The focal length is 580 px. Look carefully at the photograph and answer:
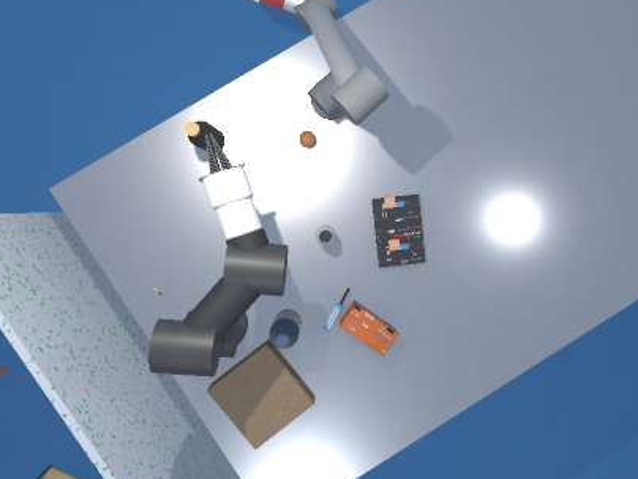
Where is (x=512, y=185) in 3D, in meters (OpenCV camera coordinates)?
(0.509, -0.141, 1.480)

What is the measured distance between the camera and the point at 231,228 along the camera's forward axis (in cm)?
112.4

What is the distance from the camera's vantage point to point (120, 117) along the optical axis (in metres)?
2.424

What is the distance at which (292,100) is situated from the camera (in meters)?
1.476

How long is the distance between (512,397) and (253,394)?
1467 mm

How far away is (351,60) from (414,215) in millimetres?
471

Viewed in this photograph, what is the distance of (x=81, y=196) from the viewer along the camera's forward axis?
1497 millimetres

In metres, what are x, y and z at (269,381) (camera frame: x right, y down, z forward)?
(-0.120, 0.351, 1.451)

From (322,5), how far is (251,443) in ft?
3.493

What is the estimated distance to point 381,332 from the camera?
4.697 feet

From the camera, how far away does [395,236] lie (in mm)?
1474

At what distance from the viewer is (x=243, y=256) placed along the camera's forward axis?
3.651 feet

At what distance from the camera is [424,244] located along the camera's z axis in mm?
1476

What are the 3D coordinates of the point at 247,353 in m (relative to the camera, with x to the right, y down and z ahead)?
(-0.181, 0.292, 1.516)

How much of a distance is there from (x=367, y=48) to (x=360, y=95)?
45.1cm

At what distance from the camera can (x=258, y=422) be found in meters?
1.458
